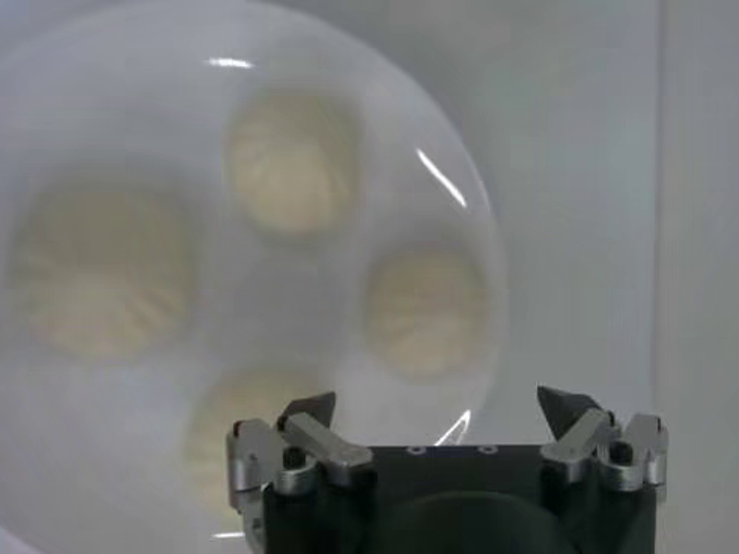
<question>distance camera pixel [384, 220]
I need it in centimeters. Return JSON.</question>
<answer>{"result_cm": 32.8}</answer>
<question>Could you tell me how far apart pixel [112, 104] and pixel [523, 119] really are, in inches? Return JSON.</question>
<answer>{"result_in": 10.9}</answer>
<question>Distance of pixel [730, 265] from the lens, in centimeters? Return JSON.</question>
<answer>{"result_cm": 38.2}</answer>
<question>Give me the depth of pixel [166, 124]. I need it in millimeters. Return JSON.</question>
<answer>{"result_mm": 282}</answer>
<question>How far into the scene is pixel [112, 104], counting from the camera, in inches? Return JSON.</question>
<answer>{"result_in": 10.6}</answer>
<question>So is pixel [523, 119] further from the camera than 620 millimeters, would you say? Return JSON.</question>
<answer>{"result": false}</answer>
